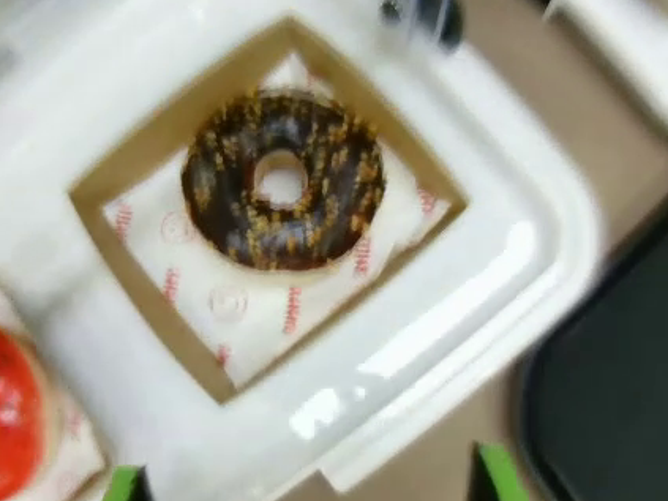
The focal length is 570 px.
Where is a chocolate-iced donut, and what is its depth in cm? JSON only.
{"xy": [261, 130], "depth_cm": 25.1}
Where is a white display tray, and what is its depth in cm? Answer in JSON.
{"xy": [142, 18], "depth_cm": 30.8}
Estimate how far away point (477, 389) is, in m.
0.263
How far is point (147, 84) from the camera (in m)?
0.300
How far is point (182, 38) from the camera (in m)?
0.302
